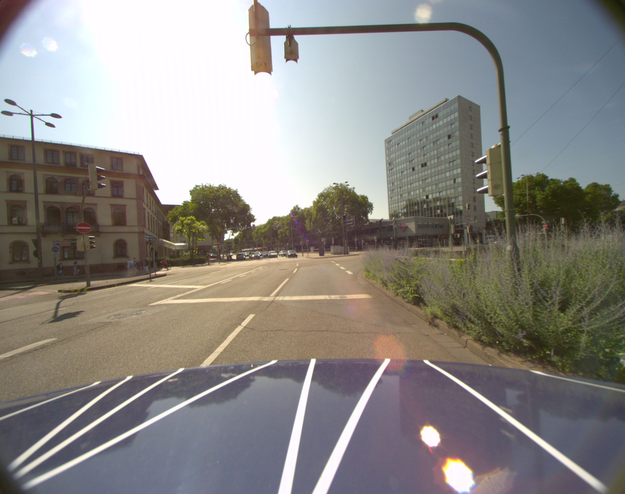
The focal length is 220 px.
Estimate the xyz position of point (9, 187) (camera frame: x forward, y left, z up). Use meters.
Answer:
(24.66, 34.17, 6.98)

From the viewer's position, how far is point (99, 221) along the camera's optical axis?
2819 cm

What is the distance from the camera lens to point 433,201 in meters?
72.2

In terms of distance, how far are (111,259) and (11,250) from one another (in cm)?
851

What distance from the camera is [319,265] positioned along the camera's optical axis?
65.4 ft

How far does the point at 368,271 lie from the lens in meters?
9.74

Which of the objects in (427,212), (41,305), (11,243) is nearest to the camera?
(41,305)

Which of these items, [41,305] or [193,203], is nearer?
[41,305]

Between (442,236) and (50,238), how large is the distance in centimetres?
8097

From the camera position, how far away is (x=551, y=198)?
65.0 meters

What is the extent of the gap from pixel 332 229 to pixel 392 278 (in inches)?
2552

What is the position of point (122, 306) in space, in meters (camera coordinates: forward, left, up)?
(7.66, 6.69, -1.98)

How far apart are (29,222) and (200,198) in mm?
27840

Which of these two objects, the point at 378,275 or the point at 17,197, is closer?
the point at 378,275

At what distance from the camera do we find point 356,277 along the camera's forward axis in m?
11.9

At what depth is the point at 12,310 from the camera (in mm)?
8691

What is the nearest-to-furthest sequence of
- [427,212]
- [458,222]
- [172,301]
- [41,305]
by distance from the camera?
[172,301], [41,305], [458,222], [427,212]

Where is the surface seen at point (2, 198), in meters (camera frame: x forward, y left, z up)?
(24.40, 34.65, 5.61)

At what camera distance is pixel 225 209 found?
175ft

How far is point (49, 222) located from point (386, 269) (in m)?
39.1

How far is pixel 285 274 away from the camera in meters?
14.1

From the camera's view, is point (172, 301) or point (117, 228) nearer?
point (172, 301)

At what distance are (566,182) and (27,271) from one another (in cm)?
11768
